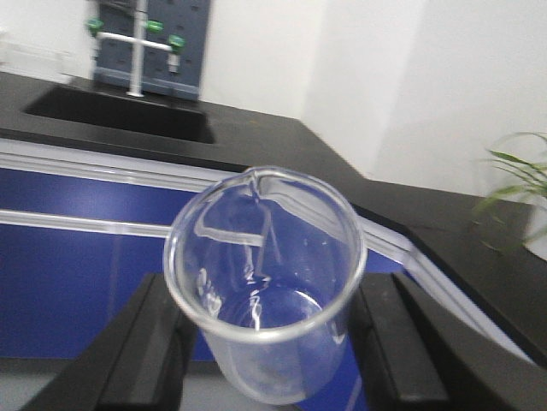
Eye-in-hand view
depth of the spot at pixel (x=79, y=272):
115 cm
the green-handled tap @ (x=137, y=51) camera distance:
149 cm
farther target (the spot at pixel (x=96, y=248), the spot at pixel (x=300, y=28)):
The spot at pixel (x=300, y=28)
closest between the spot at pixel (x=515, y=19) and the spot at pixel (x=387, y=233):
The spot at pixel (x=387, y=233)
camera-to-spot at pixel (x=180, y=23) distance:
157 cm
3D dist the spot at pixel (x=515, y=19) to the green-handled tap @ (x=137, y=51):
120 cm
